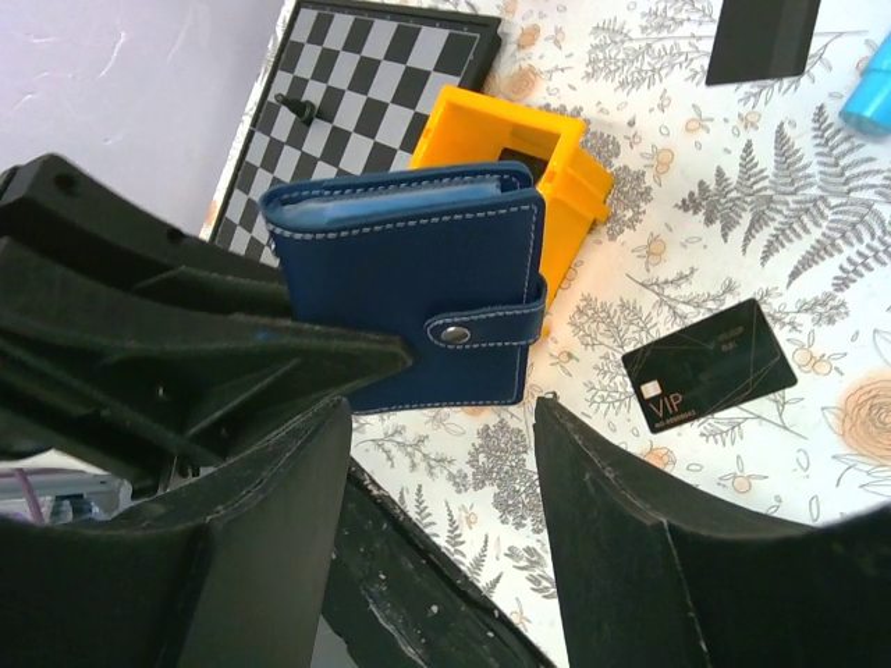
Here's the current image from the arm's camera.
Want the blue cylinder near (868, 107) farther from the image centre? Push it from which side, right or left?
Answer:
left
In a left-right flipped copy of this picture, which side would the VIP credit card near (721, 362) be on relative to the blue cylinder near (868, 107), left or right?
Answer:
right
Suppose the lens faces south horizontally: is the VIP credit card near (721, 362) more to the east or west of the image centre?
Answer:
west
